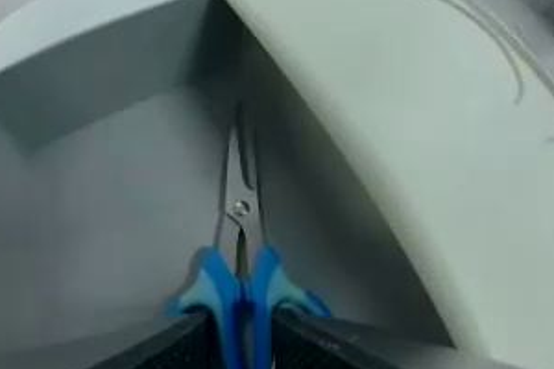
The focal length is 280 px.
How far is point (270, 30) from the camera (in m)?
0.08
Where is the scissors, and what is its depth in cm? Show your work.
Pixel: (239, 273)
Opposite edges: (197, 267), (327, 309)
Span in the image = √((327 − 197)² + (309 − 267)²) = 137 px
Real span ≈ 5.6 cm
Distance = focal length × real span ÷ span in the image = 280 × 5.6 ÷ 137 = 11.4 cm
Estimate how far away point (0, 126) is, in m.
0.11
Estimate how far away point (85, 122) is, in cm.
13.7
